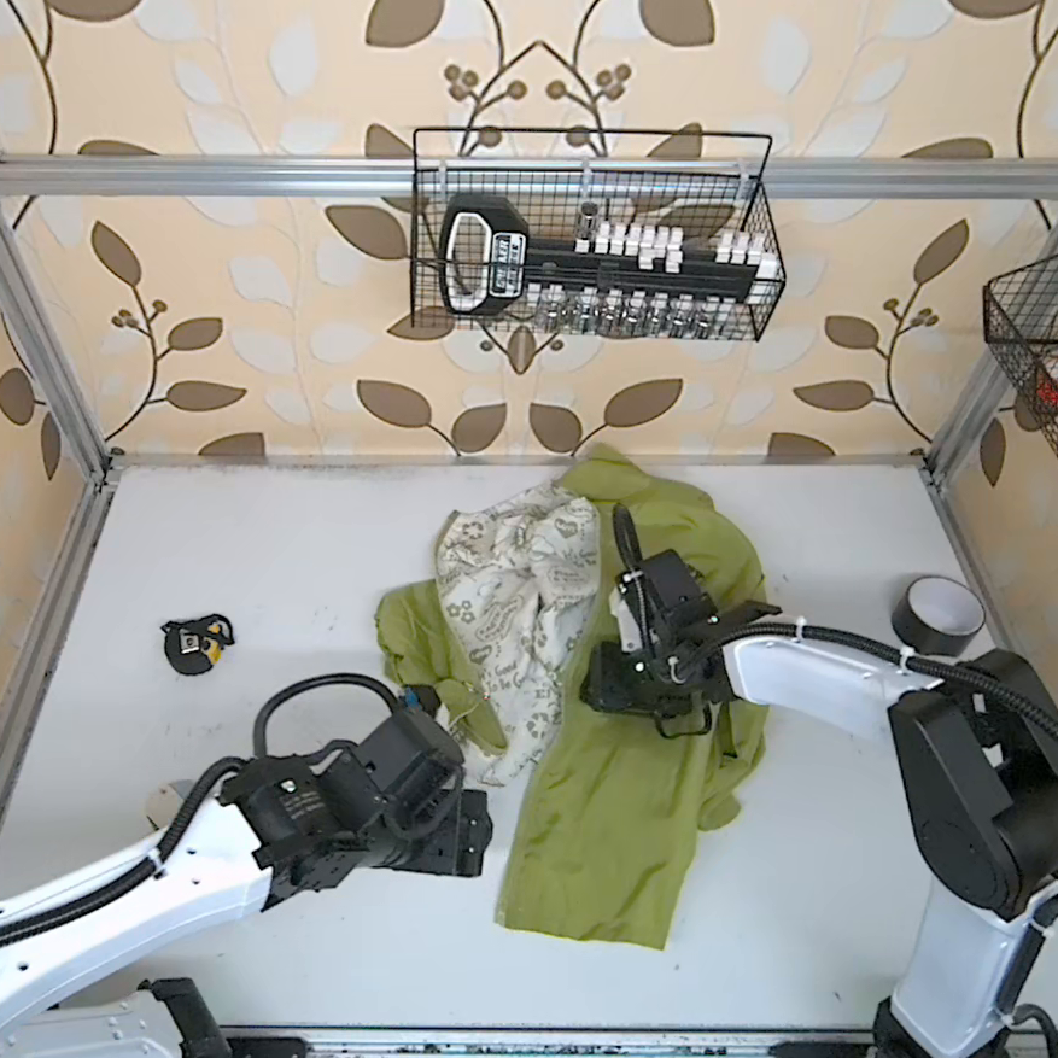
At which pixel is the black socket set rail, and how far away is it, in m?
(597, 276), 0.860 m
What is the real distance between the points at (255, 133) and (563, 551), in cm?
55.5
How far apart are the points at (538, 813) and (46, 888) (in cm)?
53.5
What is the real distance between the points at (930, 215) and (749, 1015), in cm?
85.1
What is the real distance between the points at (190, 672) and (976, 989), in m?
0.793
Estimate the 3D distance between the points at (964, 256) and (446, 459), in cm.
67.8
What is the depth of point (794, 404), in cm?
119.5
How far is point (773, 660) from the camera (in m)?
0.649
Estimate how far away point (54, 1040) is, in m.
0.546
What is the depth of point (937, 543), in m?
1.150
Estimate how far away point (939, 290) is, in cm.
105.1
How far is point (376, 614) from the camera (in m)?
1.041
